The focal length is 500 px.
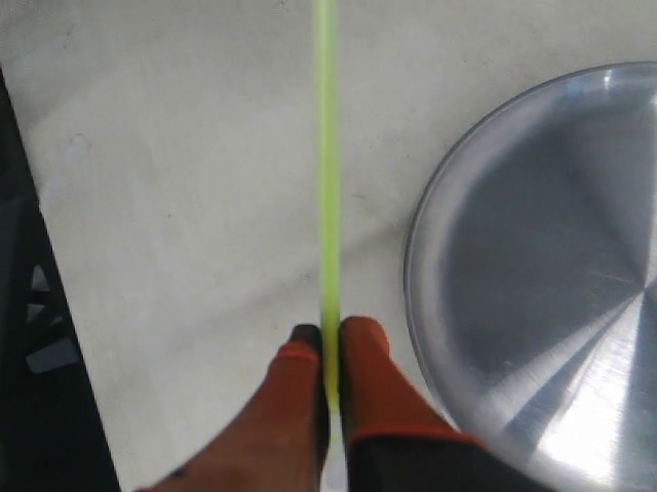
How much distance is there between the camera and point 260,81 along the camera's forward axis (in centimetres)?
36.9

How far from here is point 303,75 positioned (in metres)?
0.361

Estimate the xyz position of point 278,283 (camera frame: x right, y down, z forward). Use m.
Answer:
(-0.031, 0.038, 0.329)

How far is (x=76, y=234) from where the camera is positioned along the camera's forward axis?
0.377 metres

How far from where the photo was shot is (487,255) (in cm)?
29.8

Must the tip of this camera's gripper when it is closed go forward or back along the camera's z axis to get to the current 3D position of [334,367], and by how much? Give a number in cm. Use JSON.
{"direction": "back", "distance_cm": 2.1}

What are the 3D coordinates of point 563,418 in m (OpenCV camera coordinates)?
(0.125, 0.103, 0.271)

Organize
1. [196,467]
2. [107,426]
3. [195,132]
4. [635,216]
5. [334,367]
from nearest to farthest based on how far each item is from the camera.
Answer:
[196,467] < [334,367] < [635,216] < [107,426] < [195,132]

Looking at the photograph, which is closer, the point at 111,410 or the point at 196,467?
the point at 196,467

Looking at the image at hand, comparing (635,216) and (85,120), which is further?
(85,120)

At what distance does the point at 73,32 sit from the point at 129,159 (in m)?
0.137

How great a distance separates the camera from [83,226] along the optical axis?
0.377 metres

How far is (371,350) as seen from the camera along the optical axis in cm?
10.2

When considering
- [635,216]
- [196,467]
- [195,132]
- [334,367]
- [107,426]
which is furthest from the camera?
[195,132]

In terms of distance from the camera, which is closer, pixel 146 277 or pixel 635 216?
pixel 635 216

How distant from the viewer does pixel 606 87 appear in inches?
11.61

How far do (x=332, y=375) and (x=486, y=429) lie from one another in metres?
0.213

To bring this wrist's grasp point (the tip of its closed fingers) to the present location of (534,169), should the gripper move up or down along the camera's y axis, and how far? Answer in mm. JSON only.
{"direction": "up", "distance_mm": 67}

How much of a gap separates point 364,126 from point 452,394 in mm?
176

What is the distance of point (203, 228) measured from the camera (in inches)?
13.84

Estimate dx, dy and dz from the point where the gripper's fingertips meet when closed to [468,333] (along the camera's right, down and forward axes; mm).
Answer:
(80, 28, 170)

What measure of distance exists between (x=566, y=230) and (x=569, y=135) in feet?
0.186

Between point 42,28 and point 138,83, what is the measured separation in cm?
12.0

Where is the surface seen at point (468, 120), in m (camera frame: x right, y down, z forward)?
(0.090, -0.067, 0.323)

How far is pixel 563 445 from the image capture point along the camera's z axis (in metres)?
0.268

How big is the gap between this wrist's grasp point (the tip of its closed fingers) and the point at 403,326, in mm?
189

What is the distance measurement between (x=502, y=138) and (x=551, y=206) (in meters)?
0.049
